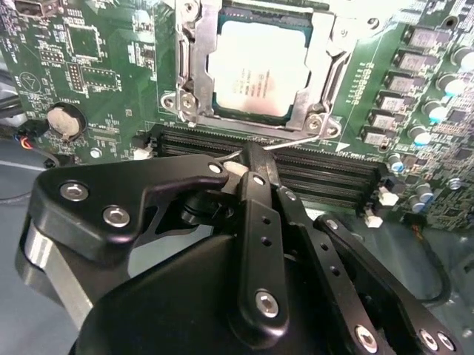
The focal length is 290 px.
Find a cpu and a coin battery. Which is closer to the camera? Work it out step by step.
Cpu: pixel (255, 70), depth ≈ 14.4 cm
Coin battery: pixel (65, 122), depth ≈ 18.1 cm
Compare the depths: 14.4 < 18.1
Closer: cpu
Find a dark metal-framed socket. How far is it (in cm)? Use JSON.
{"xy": [189, 82], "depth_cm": 15.5}
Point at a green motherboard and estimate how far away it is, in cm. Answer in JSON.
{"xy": [104, 66], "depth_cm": 16.2}
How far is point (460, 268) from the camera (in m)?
0.174
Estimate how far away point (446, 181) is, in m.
0.180
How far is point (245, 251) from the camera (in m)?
0.075
